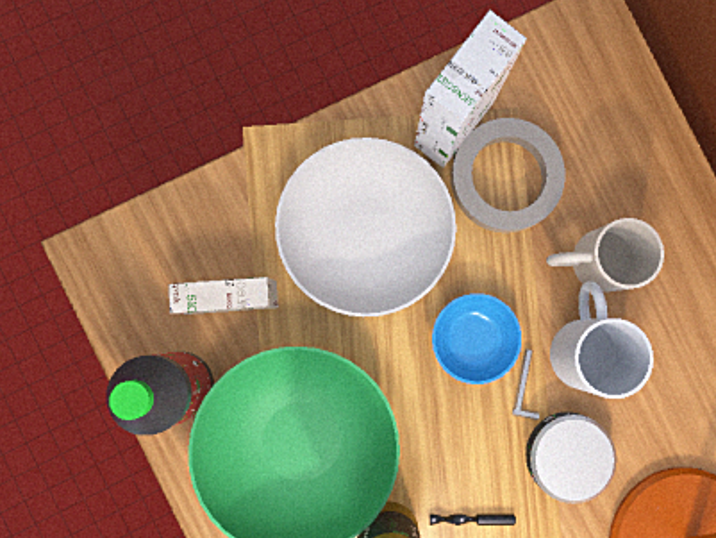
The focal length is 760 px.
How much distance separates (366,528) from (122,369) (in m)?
0.254

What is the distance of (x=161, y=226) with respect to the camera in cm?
77.6

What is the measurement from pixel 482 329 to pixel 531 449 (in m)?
0.126

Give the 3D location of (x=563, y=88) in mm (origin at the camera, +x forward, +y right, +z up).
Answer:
(776, 214, 189)

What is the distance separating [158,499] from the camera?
1498mm

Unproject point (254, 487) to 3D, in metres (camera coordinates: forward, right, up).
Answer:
(0.741, -0.099, -0.209)

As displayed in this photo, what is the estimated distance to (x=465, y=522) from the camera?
73.9 centimetres

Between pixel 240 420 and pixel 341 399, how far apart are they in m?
0.099

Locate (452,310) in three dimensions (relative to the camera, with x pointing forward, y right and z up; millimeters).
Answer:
(745, 94, -41)

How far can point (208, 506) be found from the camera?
2.267ft

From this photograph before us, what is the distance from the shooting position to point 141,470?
1.503 m

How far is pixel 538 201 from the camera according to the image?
2.440 feet

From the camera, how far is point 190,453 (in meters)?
0.692

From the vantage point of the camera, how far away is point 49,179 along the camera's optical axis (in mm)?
1550

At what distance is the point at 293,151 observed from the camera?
0.778 metres
